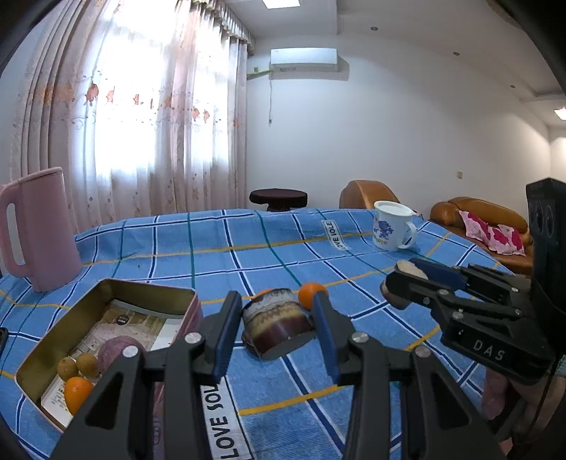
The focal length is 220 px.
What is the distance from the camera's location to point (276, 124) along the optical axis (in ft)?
7.745

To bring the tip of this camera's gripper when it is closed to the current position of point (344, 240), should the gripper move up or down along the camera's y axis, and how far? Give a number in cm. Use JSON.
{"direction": "up", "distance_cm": 3.8}

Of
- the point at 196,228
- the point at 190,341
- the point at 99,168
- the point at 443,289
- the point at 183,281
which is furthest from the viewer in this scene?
the point at 99,168

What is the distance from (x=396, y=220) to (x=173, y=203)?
136.2 centimetres

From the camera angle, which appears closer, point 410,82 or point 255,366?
point 255,366

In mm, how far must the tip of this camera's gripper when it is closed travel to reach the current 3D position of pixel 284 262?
256

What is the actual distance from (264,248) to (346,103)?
8.176ft

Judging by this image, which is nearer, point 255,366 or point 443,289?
point 443,289

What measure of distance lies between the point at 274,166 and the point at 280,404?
262.4 centimetres

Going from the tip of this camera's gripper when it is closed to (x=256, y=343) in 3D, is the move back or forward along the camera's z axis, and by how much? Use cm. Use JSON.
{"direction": "back", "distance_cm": 2.9}

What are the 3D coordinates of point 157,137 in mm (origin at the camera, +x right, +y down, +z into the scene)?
(-780, -688, 1143)

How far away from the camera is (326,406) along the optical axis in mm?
138

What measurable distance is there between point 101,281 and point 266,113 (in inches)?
105.47

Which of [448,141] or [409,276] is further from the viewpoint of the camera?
[448,141]

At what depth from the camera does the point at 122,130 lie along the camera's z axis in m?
0.872

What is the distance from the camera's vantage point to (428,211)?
7.542 feet

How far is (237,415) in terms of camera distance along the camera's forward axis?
129mm

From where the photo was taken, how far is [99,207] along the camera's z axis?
0.805m

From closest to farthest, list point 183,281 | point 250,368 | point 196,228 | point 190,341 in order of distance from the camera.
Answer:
point 190,341 < point 250,368 < point 183,281 < point 196,228

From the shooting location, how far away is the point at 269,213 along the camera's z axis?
19.18 inches

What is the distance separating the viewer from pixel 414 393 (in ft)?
0.161

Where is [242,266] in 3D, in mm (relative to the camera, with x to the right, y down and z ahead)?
(-58, 42, 365)

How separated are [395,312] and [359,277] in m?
0.098

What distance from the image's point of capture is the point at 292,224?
0.473 metres

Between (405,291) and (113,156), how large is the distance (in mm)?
1331

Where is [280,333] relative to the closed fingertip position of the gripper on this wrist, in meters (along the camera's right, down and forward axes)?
(0.002, 0.010, -0.032)

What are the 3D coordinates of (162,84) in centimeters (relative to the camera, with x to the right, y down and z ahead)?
(-75.7, -104.5, 100.3)
